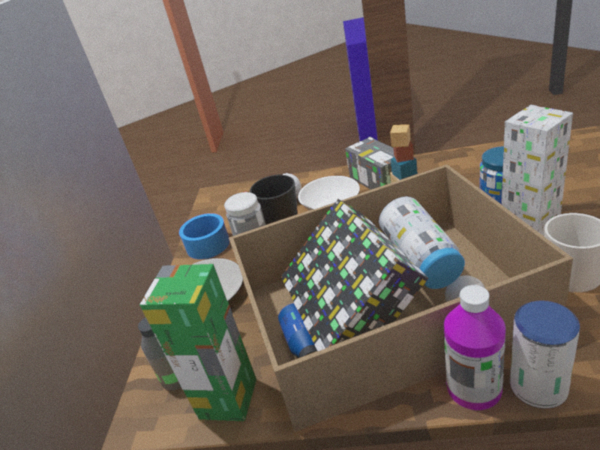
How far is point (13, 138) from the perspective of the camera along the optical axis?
0.806 m

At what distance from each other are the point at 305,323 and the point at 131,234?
0.618m

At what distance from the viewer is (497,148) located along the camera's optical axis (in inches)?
36.53

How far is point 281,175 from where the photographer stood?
3.209 ft

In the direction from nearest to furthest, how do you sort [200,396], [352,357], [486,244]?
[352,357]
[200,396]
[486,244]

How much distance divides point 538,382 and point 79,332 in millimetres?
753

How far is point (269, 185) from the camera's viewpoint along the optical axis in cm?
99.1

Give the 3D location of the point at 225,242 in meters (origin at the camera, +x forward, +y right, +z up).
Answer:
(1.006, -0.150, -0.035)

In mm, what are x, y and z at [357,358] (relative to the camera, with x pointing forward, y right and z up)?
(607, 70, -163)

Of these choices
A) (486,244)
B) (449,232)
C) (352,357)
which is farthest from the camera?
(449,232)

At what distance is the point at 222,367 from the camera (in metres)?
0.609

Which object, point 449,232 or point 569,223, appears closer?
point 569,223

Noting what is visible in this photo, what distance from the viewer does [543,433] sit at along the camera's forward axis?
128.5 cm

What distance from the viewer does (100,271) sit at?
100.9 centimetres

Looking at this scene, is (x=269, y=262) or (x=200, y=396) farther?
(x=269, y=262)

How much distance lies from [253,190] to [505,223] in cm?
45.8

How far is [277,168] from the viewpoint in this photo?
2.779 meters

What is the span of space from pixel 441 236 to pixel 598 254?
21.8 cm

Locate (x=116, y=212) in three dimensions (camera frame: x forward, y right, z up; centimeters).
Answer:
(110.7, -40.6, 2.7)

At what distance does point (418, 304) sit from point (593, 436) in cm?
83.5

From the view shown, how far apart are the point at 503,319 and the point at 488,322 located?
114mm

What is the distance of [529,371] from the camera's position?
0.575m

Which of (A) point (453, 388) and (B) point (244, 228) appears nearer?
(A) point (453, 388)
